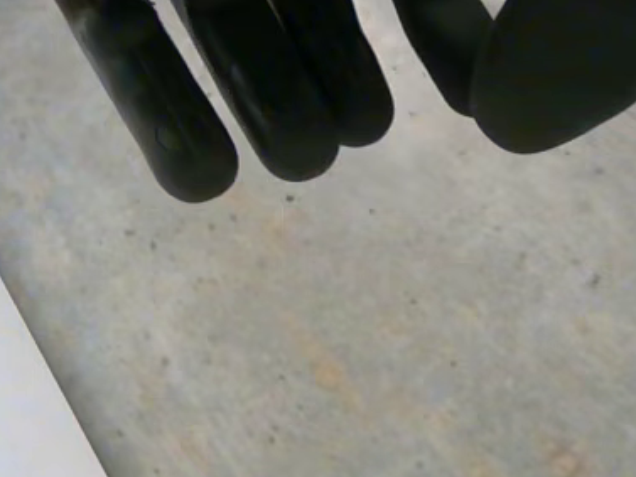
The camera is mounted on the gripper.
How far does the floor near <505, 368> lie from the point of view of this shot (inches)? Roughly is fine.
21

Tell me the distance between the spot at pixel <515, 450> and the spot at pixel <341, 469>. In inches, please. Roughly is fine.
6

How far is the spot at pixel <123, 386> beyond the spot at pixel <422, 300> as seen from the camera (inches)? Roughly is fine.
4

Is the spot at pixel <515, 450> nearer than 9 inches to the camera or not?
no

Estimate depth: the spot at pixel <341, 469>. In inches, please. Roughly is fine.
22

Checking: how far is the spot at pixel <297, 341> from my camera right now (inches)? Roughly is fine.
24

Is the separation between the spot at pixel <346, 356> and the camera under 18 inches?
no

